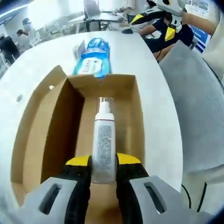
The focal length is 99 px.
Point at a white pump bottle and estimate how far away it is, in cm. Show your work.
Location: (103, 142)
Edges: (93, 140), (115, 141)
Span in the image = √((115 - 93)² + (141 - 140)²) = 22 px
Physical span ≈ 2.7 cm
Depth = focal length · physical span / span in the image = 99 · 2.7 / 22 = 12.2 cm
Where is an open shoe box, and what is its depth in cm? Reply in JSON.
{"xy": [59, 116], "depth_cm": 17.9}
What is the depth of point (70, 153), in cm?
20.4
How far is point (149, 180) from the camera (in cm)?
5.1
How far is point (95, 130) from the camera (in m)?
0.13
